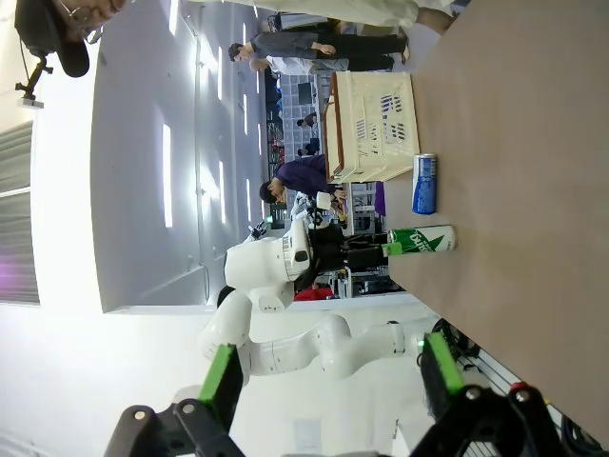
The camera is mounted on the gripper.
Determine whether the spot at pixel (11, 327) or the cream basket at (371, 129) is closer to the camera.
The cream basket at (371, 129), by the look of it.
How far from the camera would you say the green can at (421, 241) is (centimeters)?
Roughly 64.1 cm from the viewpoint.
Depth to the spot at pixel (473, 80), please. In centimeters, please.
Around 50.1 cm.
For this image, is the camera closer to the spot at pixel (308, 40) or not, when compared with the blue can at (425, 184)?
No
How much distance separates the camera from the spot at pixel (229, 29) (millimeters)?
Its depth is about 5334 mm.
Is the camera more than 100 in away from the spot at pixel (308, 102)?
Yes
